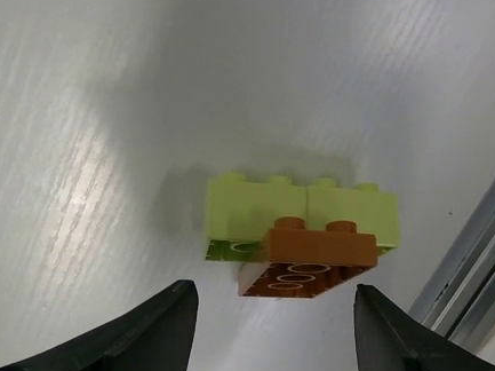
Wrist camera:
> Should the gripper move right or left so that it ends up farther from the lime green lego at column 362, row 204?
left
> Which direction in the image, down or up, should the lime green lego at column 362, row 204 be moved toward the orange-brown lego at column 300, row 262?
down
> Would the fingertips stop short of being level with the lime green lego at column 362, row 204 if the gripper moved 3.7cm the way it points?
no
